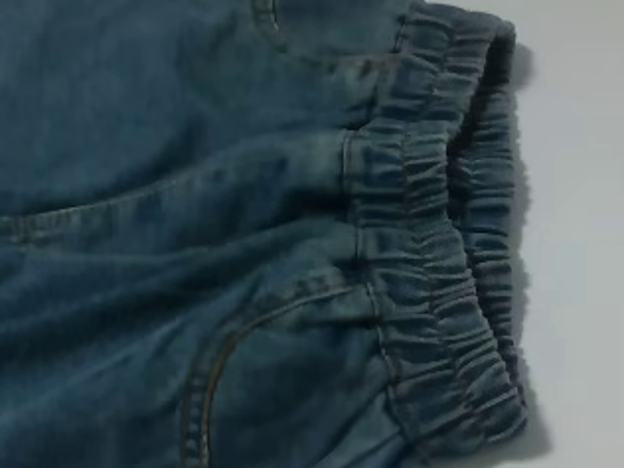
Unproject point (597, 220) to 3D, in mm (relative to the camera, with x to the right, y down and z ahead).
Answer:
(118, -5, 516)

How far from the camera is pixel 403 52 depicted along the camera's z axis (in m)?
0.553

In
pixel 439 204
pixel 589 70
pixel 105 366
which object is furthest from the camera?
pixel 589 70

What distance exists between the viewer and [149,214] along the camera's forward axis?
1.607 ft

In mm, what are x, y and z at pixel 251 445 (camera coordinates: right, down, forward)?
(-21, 73, 415)

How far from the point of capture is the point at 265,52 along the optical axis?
569 mm

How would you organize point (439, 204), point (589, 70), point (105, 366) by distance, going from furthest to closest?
point (589, 70) > point (439, 204) > point (105, 366)

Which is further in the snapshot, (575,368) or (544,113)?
(544,113)

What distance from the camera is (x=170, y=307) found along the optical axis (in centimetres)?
45.6

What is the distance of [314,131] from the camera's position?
516mm

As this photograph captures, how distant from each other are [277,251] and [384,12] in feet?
0.516

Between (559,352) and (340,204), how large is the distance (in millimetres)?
102

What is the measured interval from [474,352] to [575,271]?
0.081 m

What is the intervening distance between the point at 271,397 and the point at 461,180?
14.0cm

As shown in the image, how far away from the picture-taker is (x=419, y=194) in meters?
0.489

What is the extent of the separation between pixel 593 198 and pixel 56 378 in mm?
240

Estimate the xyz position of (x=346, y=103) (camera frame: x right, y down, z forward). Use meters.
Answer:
(0.015, -0.058, 0.538)

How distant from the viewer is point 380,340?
437 millimetres

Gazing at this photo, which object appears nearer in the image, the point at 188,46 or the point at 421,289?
the point at 421,289

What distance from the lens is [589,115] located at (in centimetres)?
56.3

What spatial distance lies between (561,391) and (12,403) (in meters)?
0.202

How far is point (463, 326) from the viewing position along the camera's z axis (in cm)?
44.2

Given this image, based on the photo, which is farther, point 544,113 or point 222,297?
point 544,113
